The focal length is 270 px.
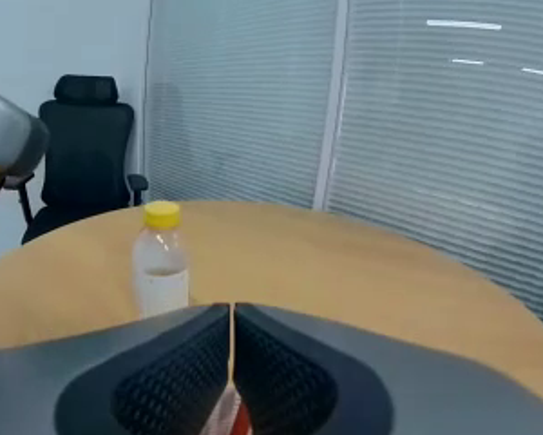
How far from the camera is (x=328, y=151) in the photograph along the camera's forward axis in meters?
0.857

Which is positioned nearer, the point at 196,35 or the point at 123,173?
the point at 196,35

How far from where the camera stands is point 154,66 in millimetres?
1247

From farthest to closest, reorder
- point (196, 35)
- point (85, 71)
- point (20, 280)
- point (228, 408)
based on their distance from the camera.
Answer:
point (85, 71), point (196, 35), point (20, 280), point (228, 408)

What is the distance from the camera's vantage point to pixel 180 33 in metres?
1.088

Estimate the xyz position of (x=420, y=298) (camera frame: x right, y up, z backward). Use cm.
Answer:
(28.4, -15.9, -50.6)

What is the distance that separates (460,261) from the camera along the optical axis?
73.2 centimetres

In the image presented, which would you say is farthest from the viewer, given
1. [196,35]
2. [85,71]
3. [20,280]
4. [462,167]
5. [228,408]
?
[85,71]

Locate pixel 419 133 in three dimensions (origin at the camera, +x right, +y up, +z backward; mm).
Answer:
(418, 218, -707)

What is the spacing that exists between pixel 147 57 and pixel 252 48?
78.0 centimetres

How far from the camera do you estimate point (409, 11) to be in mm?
606

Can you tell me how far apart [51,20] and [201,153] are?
3.798 feet

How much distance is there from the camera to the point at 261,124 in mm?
979

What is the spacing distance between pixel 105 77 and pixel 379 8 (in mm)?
1399

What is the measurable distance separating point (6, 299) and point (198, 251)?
0.357 meters

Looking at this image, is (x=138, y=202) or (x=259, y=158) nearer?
(x=259, y=158)

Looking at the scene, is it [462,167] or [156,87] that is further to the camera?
[156,87]

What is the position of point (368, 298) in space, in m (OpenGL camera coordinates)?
(0.174, -0.147, -0.494)

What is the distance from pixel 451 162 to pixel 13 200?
1.996 meters

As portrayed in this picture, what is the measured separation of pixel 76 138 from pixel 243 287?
1336 millimetres

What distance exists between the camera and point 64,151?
1177 mm

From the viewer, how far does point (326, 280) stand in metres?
0.536

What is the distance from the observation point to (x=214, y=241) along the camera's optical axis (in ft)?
1.992
